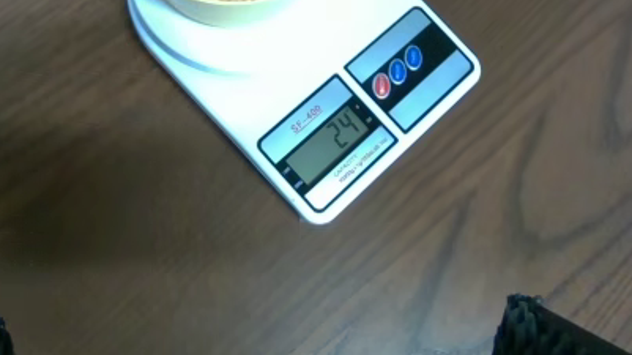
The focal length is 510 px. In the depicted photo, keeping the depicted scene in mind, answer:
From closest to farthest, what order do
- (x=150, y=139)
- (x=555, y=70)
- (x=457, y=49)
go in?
(x=150, y=139) < (x=457, y=49) < (x=555, y=70)

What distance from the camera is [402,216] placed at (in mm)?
317

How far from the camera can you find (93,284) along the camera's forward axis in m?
0.280

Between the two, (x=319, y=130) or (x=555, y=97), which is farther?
(x=555, y=97)

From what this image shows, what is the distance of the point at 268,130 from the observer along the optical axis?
29.7 centimetres

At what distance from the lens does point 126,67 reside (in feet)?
1.039

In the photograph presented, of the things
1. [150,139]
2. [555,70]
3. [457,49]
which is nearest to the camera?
[150,139]

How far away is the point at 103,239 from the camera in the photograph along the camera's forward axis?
0.287 m

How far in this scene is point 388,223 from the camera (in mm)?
315

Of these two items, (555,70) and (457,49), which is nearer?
(457,49)

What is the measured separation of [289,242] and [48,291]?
0.459 feet

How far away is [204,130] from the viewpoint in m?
0.313

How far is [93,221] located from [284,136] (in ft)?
0.402

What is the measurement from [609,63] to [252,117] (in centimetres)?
24.8

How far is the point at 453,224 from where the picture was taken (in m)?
0.321

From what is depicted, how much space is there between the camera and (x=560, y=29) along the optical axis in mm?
369

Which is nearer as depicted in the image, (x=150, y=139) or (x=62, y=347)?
(x=62, y=347)

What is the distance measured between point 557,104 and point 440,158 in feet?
0.295

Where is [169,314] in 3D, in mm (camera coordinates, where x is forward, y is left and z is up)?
(283, 83, -77)

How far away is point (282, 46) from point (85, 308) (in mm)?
187

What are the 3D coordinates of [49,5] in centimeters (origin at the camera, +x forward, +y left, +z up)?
(32.0, 17.9, 11.6)

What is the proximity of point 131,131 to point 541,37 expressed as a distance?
0.282 m

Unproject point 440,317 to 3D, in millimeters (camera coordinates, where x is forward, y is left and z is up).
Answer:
(305, -70, -79)
